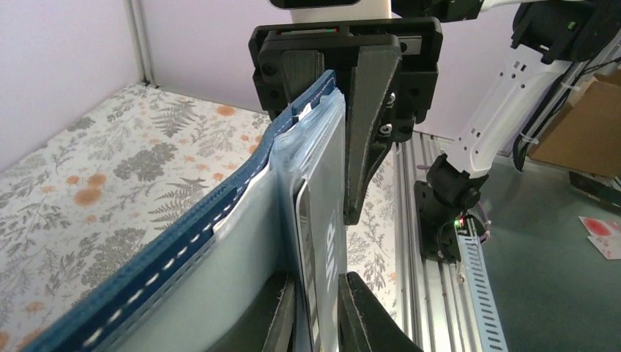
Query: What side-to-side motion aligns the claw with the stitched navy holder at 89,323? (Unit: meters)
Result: 0.028 meters to the left
